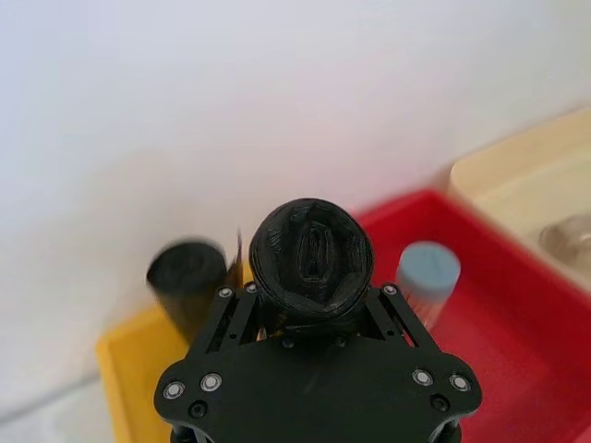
Euclidean distance the blurred dark cylinder at column 186, row 278 to the point at column 190, row 165 - 9.0 cm.
shallower of the blurred dark cylinder at column 186, row 278 and the point at column 167, row 400 - The point at column 167, row 400.
distance camera to the point at column 29, row 350 - 28.3 cm.
